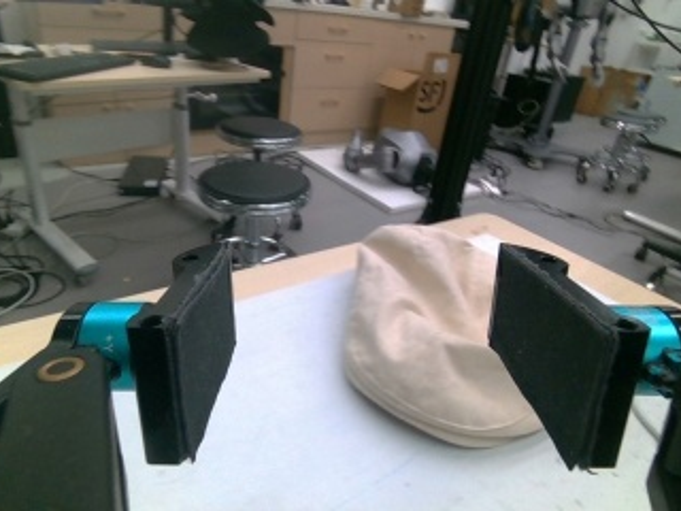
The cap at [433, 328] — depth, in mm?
Approx. 336 mm
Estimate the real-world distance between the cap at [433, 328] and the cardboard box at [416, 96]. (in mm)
Approx. 2754 mm
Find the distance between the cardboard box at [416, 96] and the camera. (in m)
Approx. 2.861 m
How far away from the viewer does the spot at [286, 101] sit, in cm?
Approx. 285.4 cm
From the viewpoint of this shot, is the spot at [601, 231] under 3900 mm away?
Yes
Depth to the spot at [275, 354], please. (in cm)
Approx. 36.6 cm
